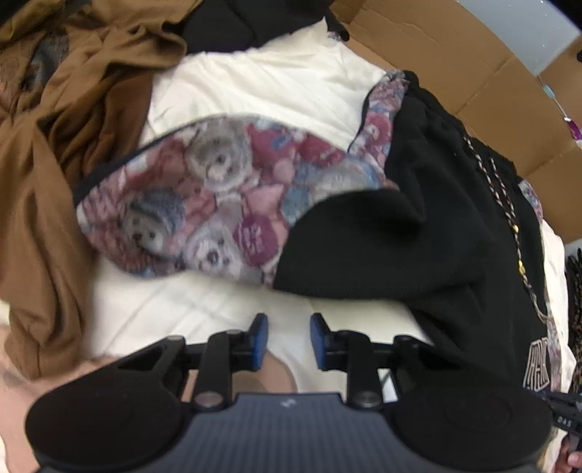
**does pixel (164, 402) sit further than 0.12m away from the lens
[A] Yes
[B] No**
[B] No

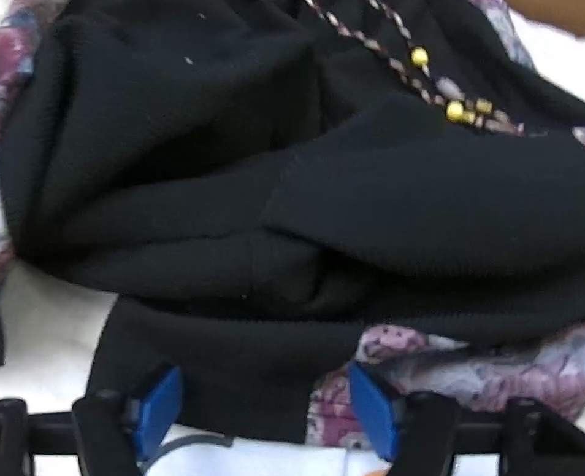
**does pixel (84, 263) sit further than 0.13m away from the lens
[A] No
[B] Yes**
[B] Yes

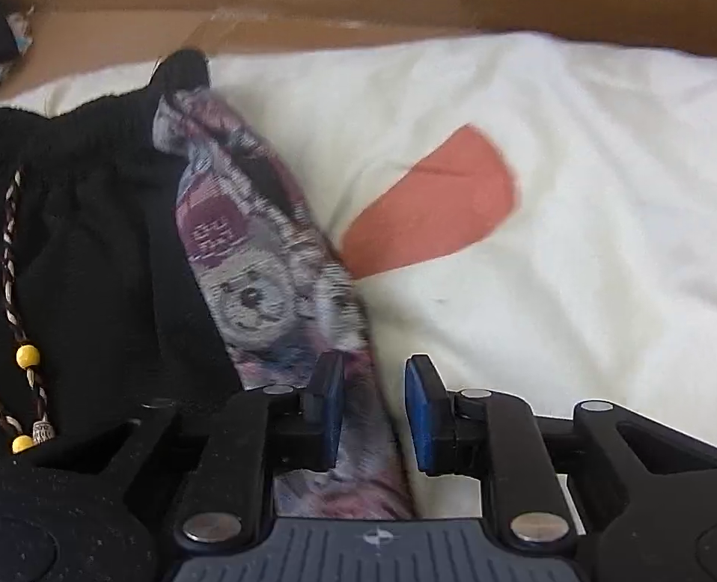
**does pixel (47, 146) sit further than 0.6m away from the lens
[A] No
[B] Yes**
[A] No

